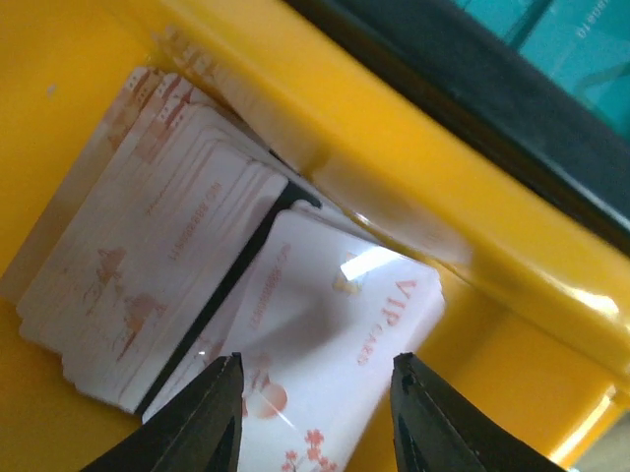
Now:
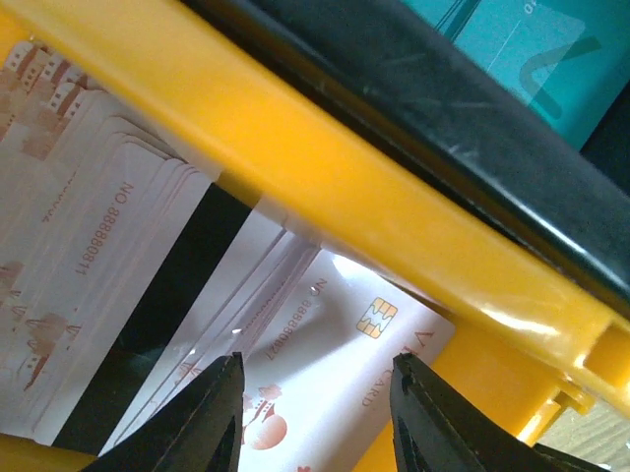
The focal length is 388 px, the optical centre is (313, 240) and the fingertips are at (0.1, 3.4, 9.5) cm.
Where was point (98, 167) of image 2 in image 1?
[194, 169]
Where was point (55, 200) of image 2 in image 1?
[157, 196]
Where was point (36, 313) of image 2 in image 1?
[133, 292]
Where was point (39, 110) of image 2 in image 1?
[151, 121]
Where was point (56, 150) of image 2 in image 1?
[161, 155]
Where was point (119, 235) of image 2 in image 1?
[206, 227]
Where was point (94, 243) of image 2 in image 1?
[186, 233]
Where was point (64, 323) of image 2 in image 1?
[154, 302]
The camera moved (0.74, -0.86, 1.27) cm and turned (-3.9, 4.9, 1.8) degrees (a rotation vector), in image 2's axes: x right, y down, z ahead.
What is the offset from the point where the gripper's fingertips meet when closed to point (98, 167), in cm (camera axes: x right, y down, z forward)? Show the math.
Match in image 1: (194, 169)
Lens distortion: small
Without the rotation = (194, 169) rotated by (3.9, -4.9, -1.8) degrees = (152, 143)
Disparity in x = 152 - 98 = 54 px
Pixels from centre = 152 - 313 = -161 px
Depth = (focal length * move right - pixels from centre * move ahead) / disparity = (388 * 0.74 - (-161) * 1.27) / 54 = (287.12 - (-204.47)) / 54 = 491.59 / 54 = 9.1 cm
Right of the camera = (x - centre x) * depth / focal length = (98 - 313) * 9.1 / 388 = -5.0 cm
Down from the camera = (y - centre y) * depth / focal length = (167 - 240) * 9.1 / 388 = -1.7 cm
Offset = (right, down, depth) - fingertips = (-5.0, -1.7, 9.1) - (0.1, 3.4, 9.5) = (-5.1, -5.1, -0.4) cm
Between the fingers? no
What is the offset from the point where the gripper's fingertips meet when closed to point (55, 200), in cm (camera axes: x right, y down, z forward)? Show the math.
Match in image 1: (157, 196)
Lens distortion: small
Without the rotation = (157, 196) rotated by (3.9, -4.9, -1.8) degrees = (113, 172)
Disparity in x = 113 - 55 = 58 px
Pixels from centre = 113 - 313 = -200 px
Depth = (focal length * move right - pixels from centre * move ahead) / disparity = (388 * 0.74 - (-200) * 1.27) / 58 = (287.12 - (-254)) / 58 = 541.12 / 58 = 9.3 cm
Right of the camera = (x - centre x) * depth / focal length = (55 - 313) * 9.3 / 388 = -6.2 cm
Down from the camera = (y - centre y) * depth / focal length = (200 - 240) * 9.3 / 388 = -1.0 cm
Offset = (right, down, depth) - fingertips = (-6.2, -1.0, 9.3) - (0.1, 3.4, 9.5) = (-6.3, -4.4, -0.2) cm
Between the fingers? no
